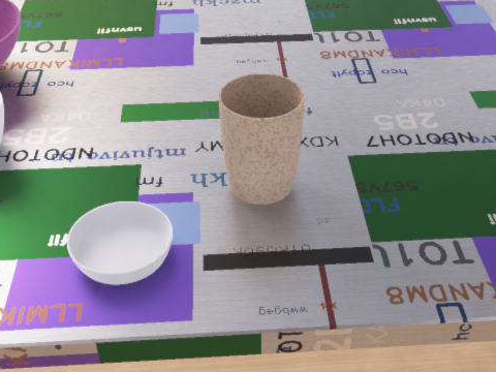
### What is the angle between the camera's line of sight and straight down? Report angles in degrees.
50 deg

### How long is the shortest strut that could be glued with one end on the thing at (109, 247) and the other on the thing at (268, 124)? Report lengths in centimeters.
7cm

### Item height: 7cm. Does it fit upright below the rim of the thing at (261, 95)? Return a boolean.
true

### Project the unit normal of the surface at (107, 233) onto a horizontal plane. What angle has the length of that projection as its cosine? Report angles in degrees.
90 deg

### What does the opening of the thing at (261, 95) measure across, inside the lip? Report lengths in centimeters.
7cm

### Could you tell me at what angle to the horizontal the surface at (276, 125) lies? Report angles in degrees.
90 deg

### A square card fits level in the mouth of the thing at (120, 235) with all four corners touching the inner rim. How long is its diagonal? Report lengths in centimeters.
9cm

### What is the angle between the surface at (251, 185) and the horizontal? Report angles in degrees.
83 deg

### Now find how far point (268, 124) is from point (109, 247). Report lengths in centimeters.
17cm

